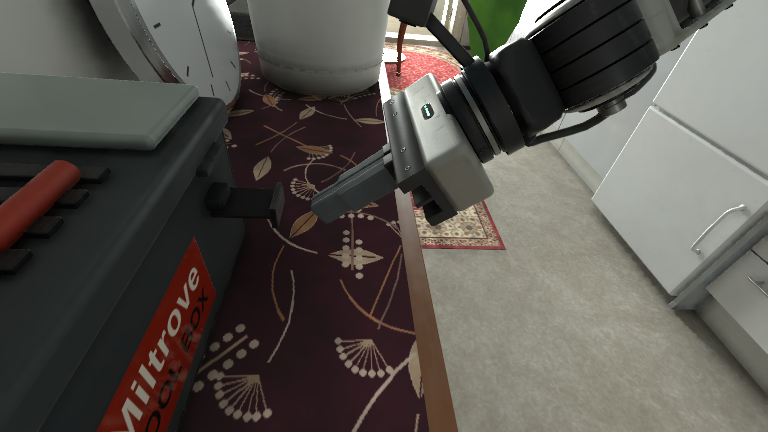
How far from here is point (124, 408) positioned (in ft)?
0.564

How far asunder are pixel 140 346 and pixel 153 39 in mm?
369

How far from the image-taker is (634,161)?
148.7cm

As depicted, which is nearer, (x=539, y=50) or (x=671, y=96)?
(x=539, y=50)

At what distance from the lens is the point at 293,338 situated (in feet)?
0.945

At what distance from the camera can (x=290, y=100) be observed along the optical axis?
640 millimetres

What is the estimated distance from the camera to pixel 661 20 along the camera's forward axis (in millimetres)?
209

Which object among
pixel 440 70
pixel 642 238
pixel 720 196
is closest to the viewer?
pixel 720 196

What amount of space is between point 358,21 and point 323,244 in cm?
42.3

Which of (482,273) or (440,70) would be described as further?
(440,70)

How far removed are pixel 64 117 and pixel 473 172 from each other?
0.255 metres

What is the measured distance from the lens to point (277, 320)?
299 millimetres

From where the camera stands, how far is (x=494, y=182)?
73.43 inches

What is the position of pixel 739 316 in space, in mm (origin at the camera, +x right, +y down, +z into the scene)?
(1156, 327, 1111)

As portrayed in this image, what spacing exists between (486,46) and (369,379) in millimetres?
253

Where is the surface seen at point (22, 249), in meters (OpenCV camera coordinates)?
(-0.154, 0.014, 0.145)

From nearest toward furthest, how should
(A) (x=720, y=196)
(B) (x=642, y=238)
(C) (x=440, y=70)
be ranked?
(A) (x=720, y=196) → (B) (x=642, y=238) → (C) (x=440, y=70)

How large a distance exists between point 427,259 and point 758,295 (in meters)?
1.043

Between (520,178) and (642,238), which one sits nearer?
(642,238)

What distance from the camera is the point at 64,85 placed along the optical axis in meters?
0.246

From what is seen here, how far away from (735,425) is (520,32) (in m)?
2.568

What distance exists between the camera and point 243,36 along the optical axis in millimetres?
2503

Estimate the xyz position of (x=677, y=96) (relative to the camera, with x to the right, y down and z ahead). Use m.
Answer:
(1.116, -0.455, 1.300)
